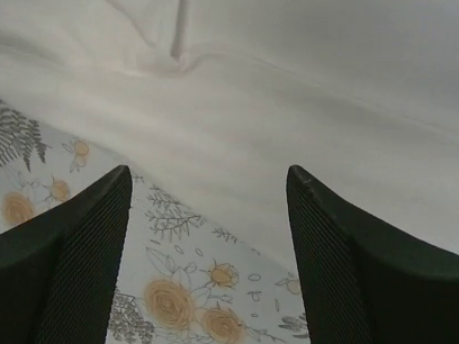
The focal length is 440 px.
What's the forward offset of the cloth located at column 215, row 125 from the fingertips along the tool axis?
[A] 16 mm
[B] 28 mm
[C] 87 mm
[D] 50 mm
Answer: C
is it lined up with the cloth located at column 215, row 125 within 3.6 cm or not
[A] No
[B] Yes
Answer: A
